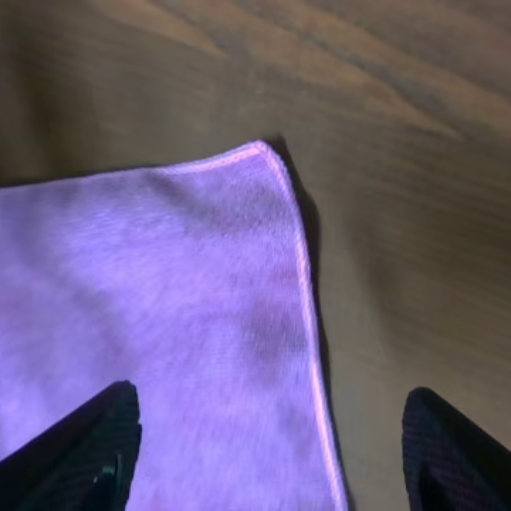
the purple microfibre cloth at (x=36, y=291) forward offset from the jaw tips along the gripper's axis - 0.11 m.
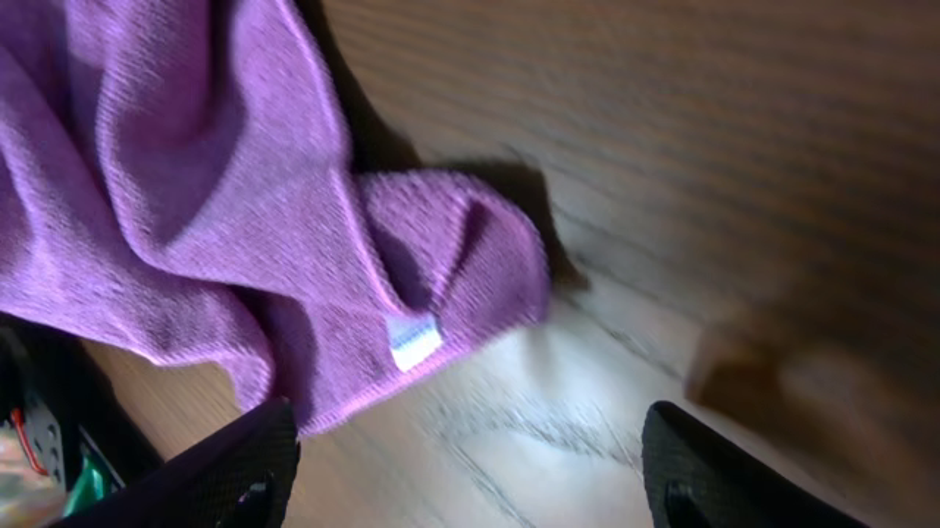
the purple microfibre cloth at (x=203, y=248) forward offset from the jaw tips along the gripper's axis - 0.07 m.
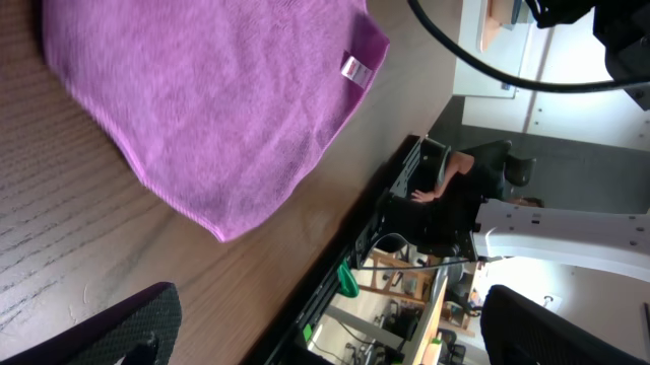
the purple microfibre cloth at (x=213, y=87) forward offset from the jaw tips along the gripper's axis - 0.15 m.
